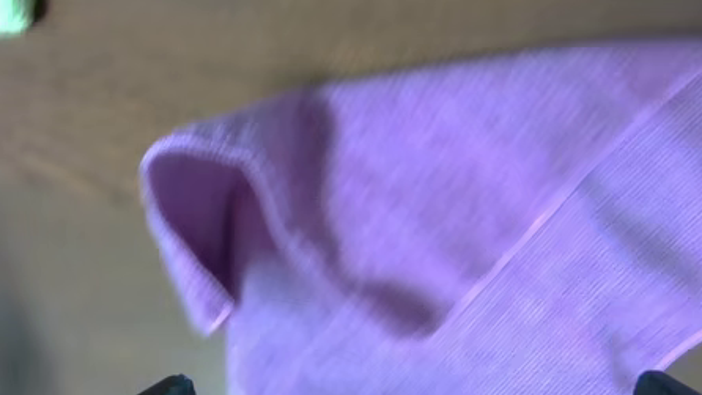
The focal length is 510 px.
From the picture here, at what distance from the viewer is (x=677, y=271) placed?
207 mm

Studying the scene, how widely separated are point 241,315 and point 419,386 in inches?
4.62

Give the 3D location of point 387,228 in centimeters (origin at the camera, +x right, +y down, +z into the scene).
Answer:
(2.0, 1.7, 27.1)

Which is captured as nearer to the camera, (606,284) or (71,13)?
(606,284)

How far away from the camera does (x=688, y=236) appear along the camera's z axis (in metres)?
0.206

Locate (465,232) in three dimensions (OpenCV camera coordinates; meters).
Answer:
(0.058, 0.017, 0.252)

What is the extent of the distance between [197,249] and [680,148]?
0.802ft

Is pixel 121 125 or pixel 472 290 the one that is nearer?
pixel 472 290

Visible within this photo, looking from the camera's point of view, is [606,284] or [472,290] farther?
[472,290]

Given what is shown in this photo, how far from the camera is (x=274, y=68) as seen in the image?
309 mm

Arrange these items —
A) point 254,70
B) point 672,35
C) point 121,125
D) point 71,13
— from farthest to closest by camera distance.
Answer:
point 71,13 → point 121,125 → point 254,70 → point 672,35

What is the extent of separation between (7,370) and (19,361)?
17 mm

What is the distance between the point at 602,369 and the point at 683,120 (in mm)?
117

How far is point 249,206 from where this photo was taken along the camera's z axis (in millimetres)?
311

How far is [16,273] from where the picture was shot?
0.410m

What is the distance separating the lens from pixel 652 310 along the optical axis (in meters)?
0.211

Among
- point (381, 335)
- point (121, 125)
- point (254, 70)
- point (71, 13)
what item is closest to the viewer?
point (381, 335)

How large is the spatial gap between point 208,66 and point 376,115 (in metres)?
0.121

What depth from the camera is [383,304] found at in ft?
0.887

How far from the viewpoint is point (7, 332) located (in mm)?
413

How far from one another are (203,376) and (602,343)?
236 mm

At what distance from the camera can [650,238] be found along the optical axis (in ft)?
0.697

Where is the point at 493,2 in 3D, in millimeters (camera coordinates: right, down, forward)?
(71, -96, 252)
